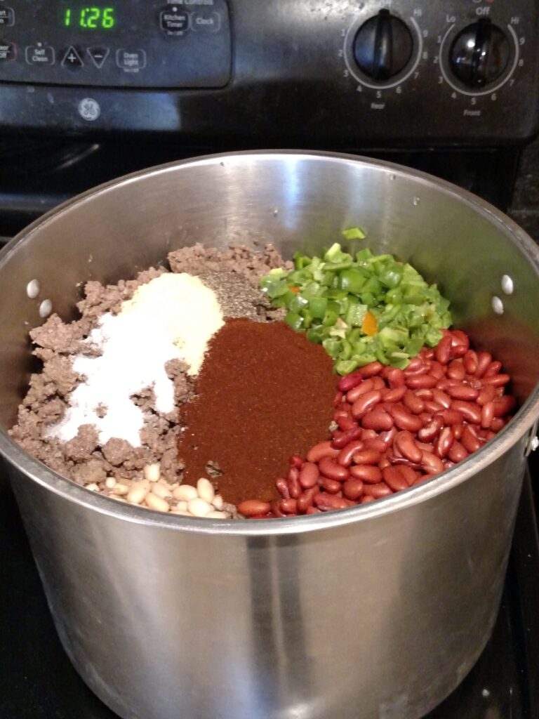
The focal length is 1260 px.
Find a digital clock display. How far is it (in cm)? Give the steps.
Location: (89, 17)
Opposite edges: (61, 17), (116, 19)
Span in pixels = √((116 - 61)² + (19 - 17)²) = 55 px
True span ≈ 4.4 cm
Depth = focal length · true span / span in pixels = 1260 · 4.4 / 55 = 100.8 cm
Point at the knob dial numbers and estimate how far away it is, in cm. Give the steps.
Location: (383, 50)
Opposite edges: (347, 69), (420, 29)
Span in pixels = √((420 - 347)² + (69 - 29)²) = 83 px
True span ≈ 6.6 cm
Depth = focal length · true span / span in pixels = 1260 · 6.6 / 83 = 100.2 cm
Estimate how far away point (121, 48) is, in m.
1.023
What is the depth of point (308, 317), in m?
1.076
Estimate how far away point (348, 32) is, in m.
1.001
